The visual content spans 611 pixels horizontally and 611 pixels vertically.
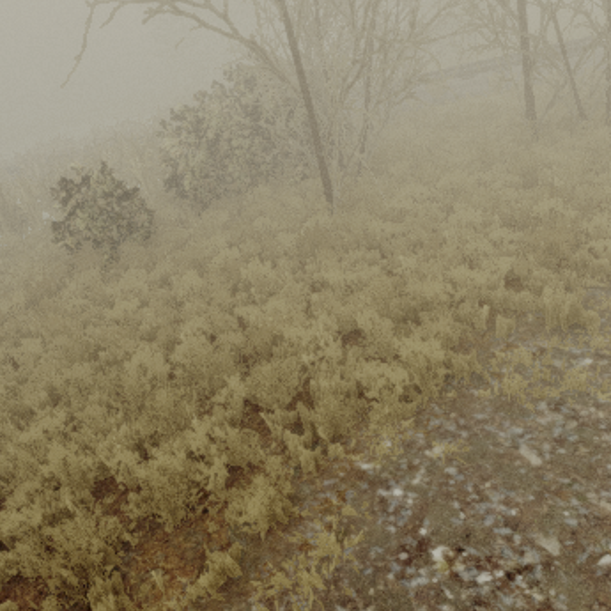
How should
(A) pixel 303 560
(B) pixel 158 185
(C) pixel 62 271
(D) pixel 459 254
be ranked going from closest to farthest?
(A) pixel 303 560
(D) pixel 459 254
(C) pixel 62 271
(B) pixel 158 185

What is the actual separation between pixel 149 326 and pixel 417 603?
6.25 meters

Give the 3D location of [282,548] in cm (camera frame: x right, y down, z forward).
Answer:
(-24, 219, 510)

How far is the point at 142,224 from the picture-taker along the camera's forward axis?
12.8 m

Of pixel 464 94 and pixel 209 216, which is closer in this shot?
pixel 209 216

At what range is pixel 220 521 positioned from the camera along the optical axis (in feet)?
18.0

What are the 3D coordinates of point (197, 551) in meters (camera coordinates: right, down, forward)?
(-1.04, 2.32, 5.21)

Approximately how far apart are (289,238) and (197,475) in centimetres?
630

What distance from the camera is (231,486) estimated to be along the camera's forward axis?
19.4 ft

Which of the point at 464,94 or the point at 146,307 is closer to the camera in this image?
the point at 146,307

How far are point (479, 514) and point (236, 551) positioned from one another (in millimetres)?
2119

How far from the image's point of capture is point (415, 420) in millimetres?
6338

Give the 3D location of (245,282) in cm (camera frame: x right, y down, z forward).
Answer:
(-113, -41, 1005)

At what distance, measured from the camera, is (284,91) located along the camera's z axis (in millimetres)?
14599

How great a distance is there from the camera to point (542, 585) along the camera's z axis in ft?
14.6

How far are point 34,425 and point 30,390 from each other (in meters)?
1.71

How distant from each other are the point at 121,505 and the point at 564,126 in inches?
498

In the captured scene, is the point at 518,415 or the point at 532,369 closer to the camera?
the point at 518,415

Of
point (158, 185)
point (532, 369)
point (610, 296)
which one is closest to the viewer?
point (532, 369)

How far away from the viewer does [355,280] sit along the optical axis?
8811 mm

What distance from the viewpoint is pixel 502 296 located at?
25.8 feet

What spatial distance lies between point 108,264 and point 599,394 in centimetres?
977
